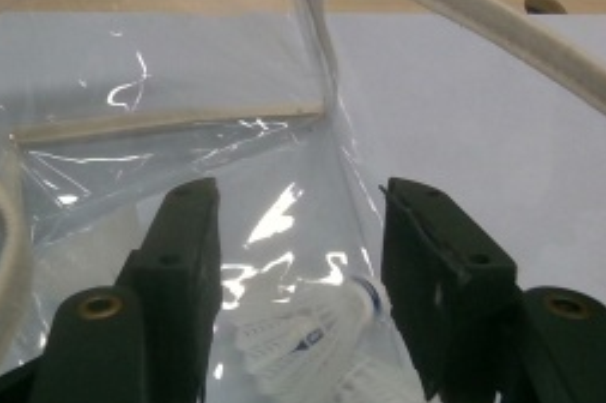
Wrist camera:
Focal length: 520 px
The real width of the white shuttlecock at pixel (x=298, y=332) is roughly 70 millimetres.
